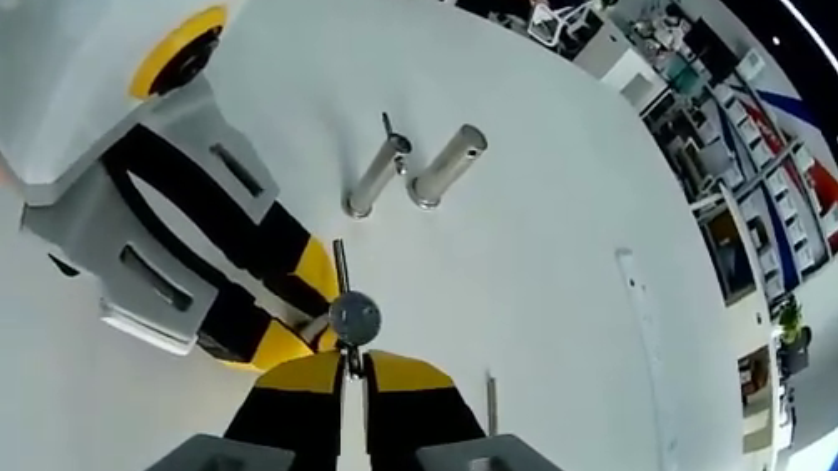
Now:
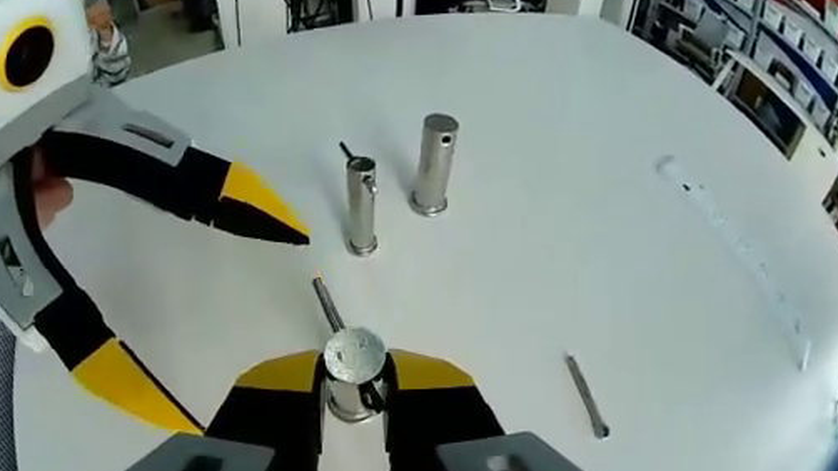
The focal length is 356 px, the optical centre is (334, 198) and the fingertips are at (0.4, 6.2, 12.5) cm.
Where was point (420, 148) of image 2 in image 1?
[443, 147]
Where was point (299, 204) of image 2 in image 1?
[312, 145]
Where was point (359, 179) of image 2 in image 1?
[391, 156]
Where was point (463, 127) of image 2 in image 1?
[487, 147]
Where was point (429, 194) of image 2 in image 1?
[429, 187]
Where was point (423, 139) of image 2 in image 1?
[450, 142]
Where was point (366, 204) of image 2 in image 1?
[382, 179]
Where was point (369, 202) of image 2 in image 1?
[386, 178]
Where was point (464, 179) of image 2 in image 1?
[464, 188]
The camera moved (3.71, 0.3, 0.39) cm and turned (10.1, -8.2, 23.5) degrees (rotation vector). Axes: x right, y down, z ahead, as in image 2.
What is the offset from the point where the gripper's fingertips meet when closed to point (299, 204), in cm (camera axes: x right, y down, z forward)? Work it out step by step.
Match in image 1: (312, 145)
Lens distortion: small
With the camera's turn undone = (312, 145) rotated by (-10.1, 8.2, -23.5) degrees = (355, 209)
Disparity in x = 355 − 299 = 56 px
Pixels from centre = 355 − 334 = 21 px
Depth = (focal length × move right − pixels from centre × move ahead) ÷ disparity = (356 × 3.71 − 21 × 0.39) ÷ 56 = (1320.76 − 8.19) ÷ 56 = 1312.57 ÷ 56 = 23.4 cm
Right of the camera = (x − centre x) × depth ÷ focal length = (299 − 334) × 23.4 ÷ 356 = -2.3 cm
Down from the camera = (y − centre y) × depth ÷ focal length = (204 − 198) × 23.4 ÷ 356 = 0.4 cm
Offset = (right, down, depth) − fingertips = (-2.3, 0.4, 23.4) − (0.4, 6.2, 12.5) = (-2.7, -5.8, 10.9) cm
Between the fingers? no
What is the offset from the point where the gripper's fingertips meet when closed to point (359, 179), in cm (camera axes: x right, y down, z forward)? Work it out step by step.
Match in image 1: (391, 156)
Lens distortion: small
With the camera's turn undone = (391, 156) rotated by (-10.1, 8.2, -23.5) degrees = (433, 187)
Disparity in x = 433 − 359 = 74 px
Pixels from centre = 433 − 334 = 99 px
Depth = (focal length × move right − pixels from centre × move ahead) ÷ disparity = (356 × 3.71 − 99 × 0.39) ÷ 74 = (1320.76 − 38.61) ÷ 74 = 1282.15 ÷ 74 = 17.3 cm
Right of the camera = (x − centre x) × depth ÷ focal length = (359 − 334) × 17.3 ÷ 356 = 1.2 cm
Down from the camera = (y − centre y) × depth ÷ focal length = (179 − 198) × 17.3 ÷ 356 = -0.9 cm
Offset = (right, down, depth) − fingertips = (1.2, -0.9, 17.3) − (0.4, 6.2, 12.5) = (0.8, -7.1, 4.8) cm
Between the fingers? no
